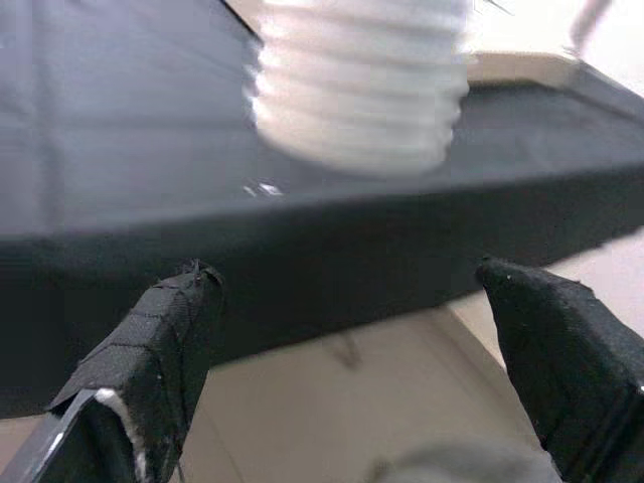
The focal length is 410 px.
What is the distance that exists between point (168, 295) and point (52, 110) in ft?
0.69

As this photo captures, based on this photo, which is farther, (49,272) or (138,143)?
(138,143)

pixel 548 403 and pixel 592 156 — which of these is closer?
pixel 548 403

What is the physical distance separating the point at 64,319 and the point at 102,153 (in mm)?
87

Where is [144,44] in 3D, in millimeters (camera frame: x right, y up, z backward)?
(-137, 149, -308)

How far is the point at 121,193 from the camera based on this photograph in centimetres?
19.8

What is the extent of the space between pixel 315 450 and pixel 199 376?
835 mm

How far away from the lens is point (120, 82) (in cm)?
26.6

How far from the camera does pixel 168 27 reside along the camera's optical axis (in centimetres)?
33.6

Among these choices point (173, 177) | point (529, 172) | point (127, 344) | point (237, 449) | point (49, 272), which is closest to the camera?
point (127, 344)

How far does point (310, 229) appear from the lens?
0.23 metres

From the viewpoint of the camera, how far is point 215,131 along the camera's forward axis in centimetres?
25.1

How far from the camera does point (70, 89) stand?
0.25 m

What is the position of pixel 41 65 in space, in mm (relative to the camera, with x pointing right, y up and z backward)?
(-180, 111, -257)

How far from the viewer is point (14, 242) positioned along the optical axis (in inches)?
6.54

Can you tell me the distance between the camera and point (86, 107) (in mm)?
238

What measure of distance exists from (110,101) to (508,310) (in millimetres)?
255

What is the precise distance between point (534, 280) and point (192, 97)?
0.828 ft

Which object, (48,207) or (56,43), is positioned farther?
(56,43)

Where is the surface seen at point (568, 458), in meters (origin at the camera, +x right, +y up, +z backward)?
(0.043, -0.038, -0.070)

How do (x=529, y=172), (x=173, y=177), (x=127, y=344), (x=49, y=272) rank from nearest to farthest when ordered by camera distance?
(x=127, y=344) < (x=49, y=272) < (x=173, y=177) < (x=529, y=172)

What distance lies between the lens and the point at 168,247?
19.4 cm

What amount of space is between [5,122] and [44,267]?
97 mm
